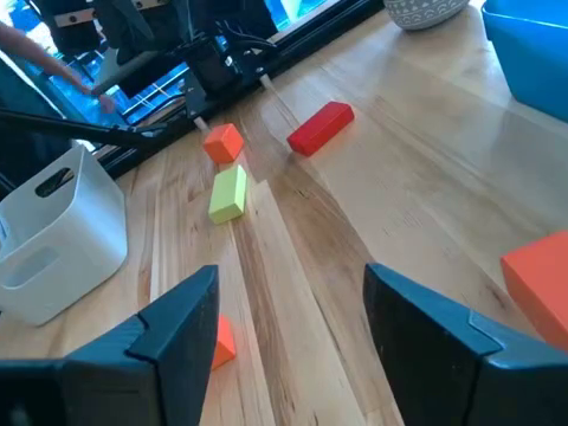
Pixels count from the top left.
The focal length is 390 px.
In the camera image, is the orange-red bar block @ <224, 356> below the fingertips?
yes

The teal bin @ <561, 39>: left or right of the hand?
right

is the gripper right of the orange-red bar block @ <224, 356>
yes

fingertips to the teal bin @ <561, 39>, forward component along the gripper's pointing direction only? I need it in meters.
approximately 0.119 meters

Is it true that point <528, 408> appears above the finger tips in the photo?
no

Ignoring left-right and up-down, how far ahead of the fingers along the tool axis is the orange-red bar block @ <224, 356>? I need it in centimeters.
approximately 9.3 centimeters

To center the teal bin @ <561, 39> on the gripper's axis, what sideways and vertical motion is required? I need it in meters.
right by 0.145 meters and up by 0.071 meters

